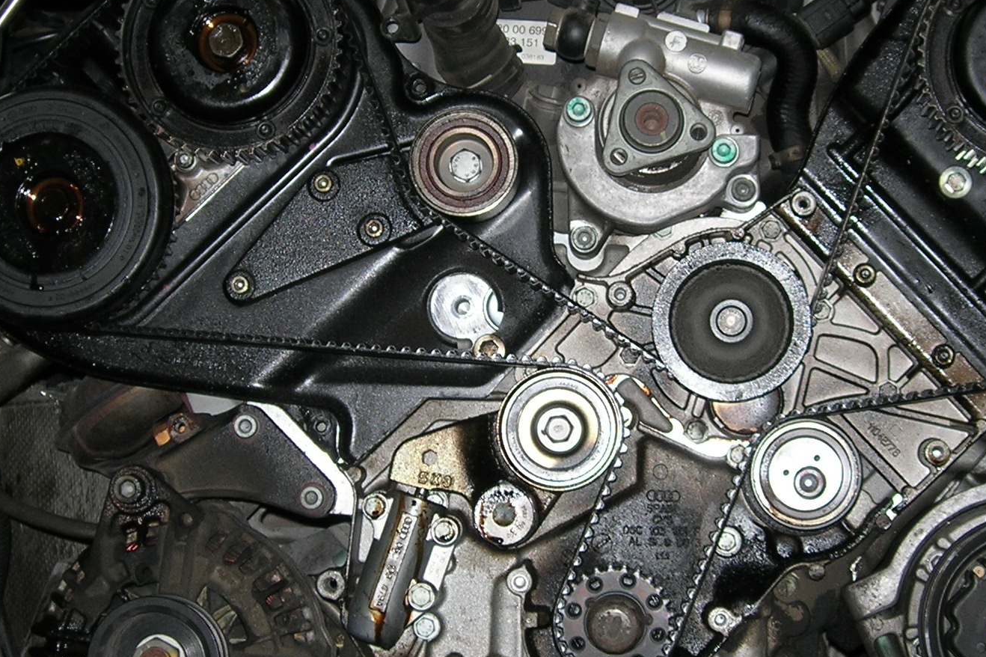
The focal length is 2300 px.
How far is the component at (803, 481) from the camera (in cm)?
123.5
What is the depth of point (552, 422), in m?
1.214
